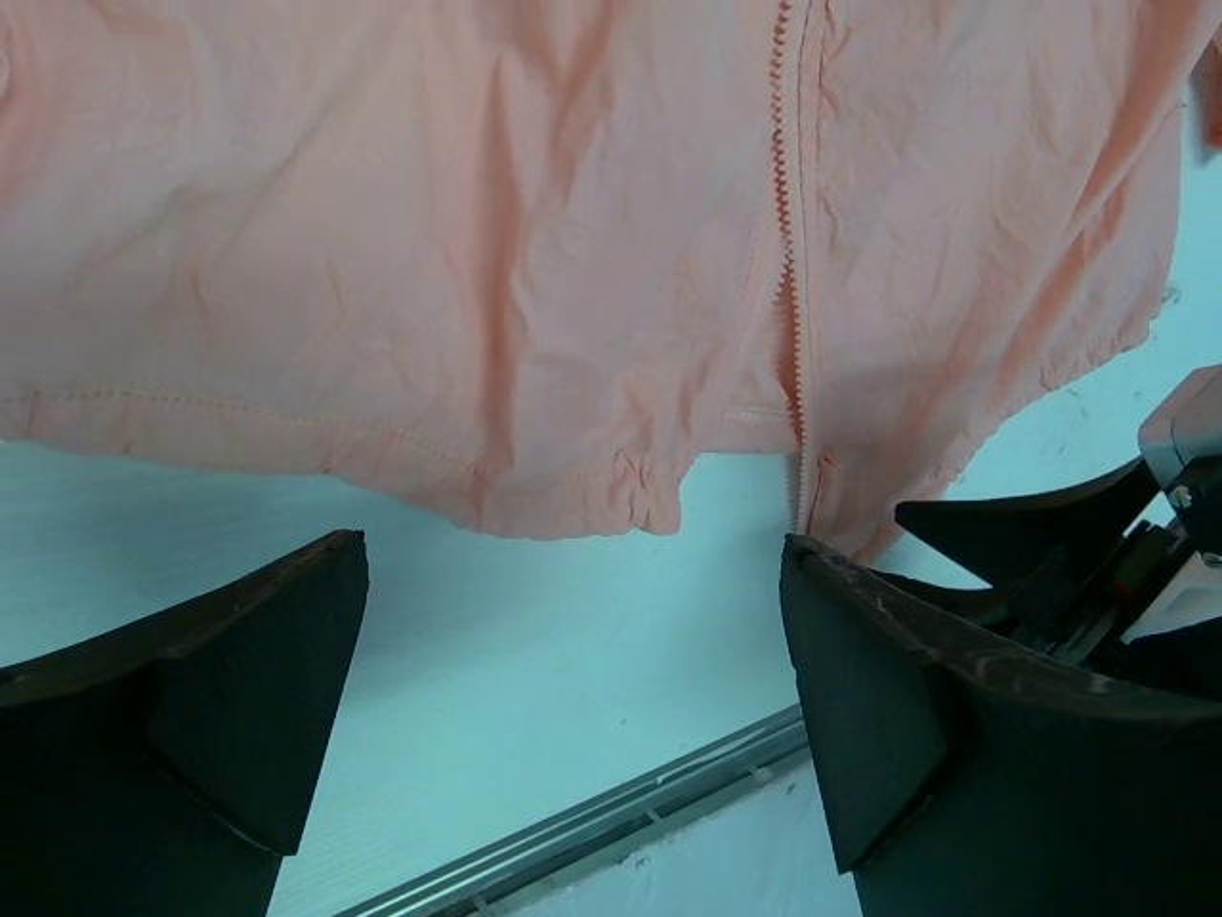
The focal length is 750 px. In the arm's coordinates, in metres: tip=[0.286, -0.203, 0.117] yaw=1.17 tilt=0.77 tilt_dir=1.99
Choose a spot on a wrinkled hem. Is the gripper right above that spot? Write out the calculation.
Wrinkled hem: pixel (382, 449)
Spot straight below the gripper: (407, 432)
Offset right in the picture ≈ -0.007 m
Offset up in the picture ≈ -0.005 m
Picture right, in the arm's axes = (cos(yaw), sin(yaw)) = (cos(1.17), sin(1.17)) = (0.390, 0.921)
Picture up, in the arm's axes = (-sin(yaw), cos(yaw)) = (-0.921, 0.390)
Move = offset right × picture right + offset up × picture up = -0.007 × (0.390, 0.921) + (-0.005) × (-0.921, 0.390) = (0.002, -0.008) m
Goal = tip + move = (0.286, -0.203) + (0.002, -0.008) = (0.288, -0.211) m
Distance to move = √(0.002² + (-0.008)²) = 0.008 m
Lined up (within 0.02 m)? 0.008 < 0.02, so yes
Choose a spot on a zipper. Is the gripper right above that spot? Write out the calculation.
Zipper: pixel (793, 287)
Spot straight below the gripper: (407, 432)
Offset right in the picture ≈ 0.154 m
Offset up in the picture ≈ 0.032 m
Picture right, in the arm's axes = (cos(yaw), sin(yaw)) = (cos(1.17), sin(1.17)) = (0.390, 0.921)
Picture up, in the arm's axes = (-sin(yaw), cos(yaw)) = (-0.921, 0.390)
Move = offset right × picture right + offset up × picture up = 0.154 × (0.390, 0.921) + 0.032 × (-0.921, 0.390) = (0.031, 0.154) m
Goal = tip + move = (0.286, -0.203) + (0.031, 0.154) = (0.317, -0.049) m
Distance to move = √(0.031² + 0.154²) = 0.157 m
Lined up (within 0.02 m)? 0.157 ≥ 0.02, so no
